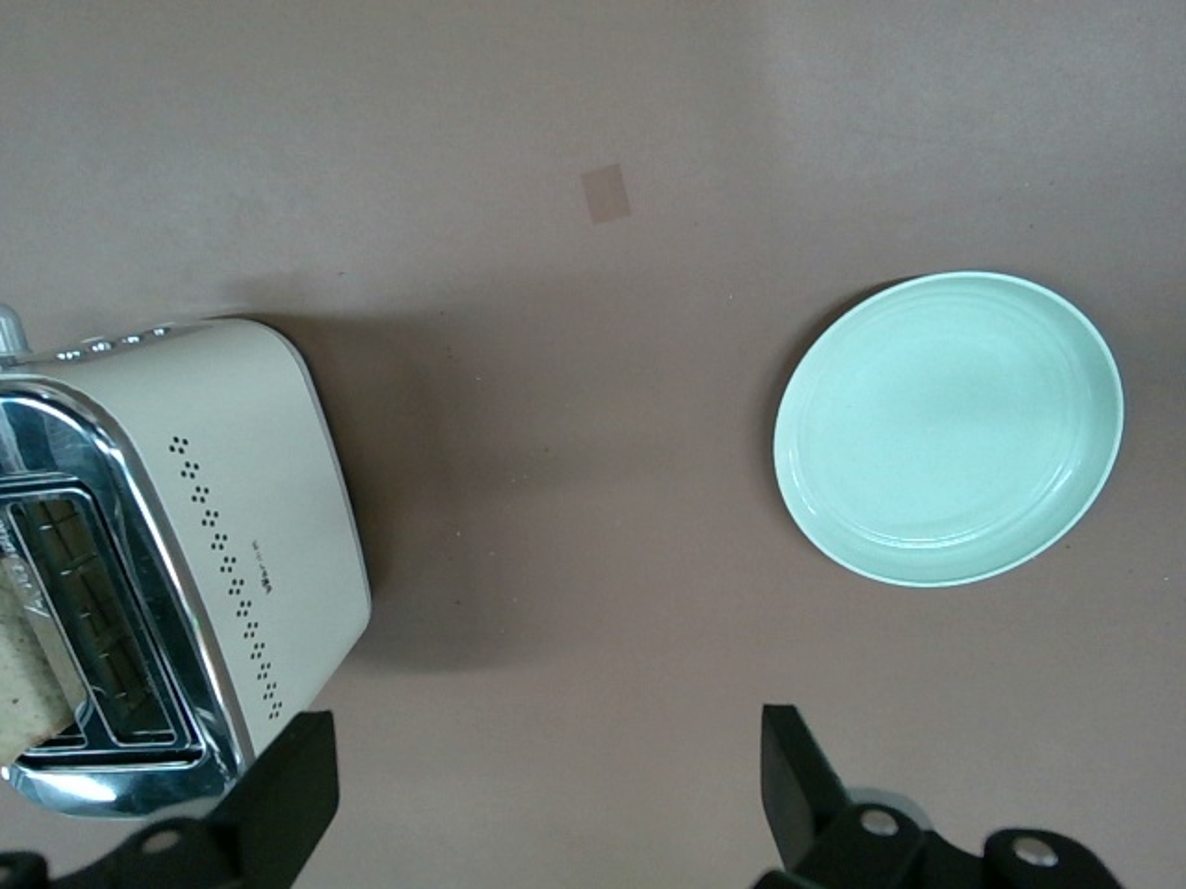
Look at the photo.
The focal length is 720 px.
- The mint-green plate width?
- 19.9 centimetres
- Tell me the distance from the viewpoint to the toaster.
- 33.7 centimetres
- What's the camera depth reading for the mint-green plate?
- 43.9 centimetres
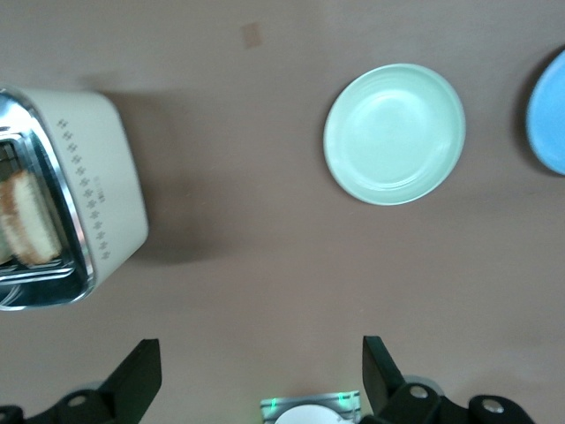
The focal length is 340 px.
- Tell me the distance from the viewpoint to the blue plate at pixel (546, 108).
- 48.7 centimetres
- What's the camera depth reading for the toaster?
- 36.8 centimetres
